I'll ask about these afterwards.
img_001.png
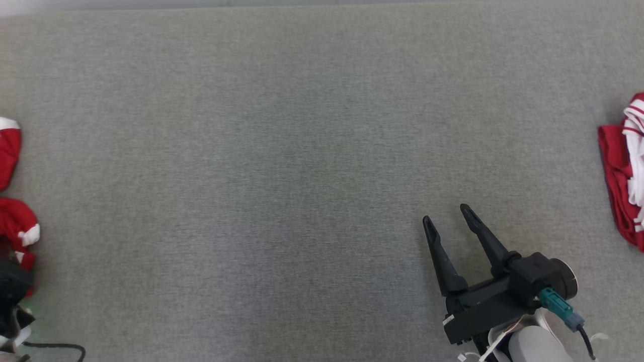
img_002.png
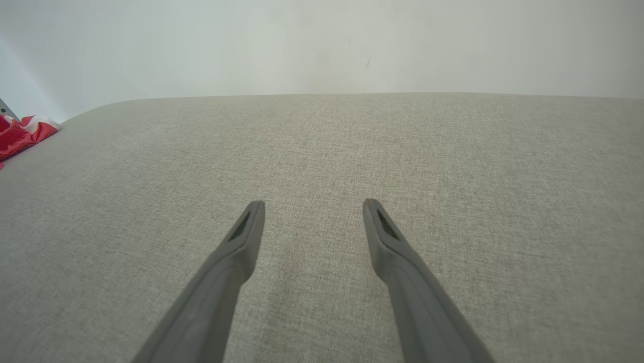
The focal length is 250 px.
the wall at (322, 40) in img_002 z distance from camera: 45.4 cm
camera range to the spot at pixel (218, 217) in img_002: 16.4 cm
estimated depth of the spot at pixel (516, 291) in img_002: 10.5 cm
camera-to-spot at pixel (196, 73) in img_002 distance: 57.6 cm
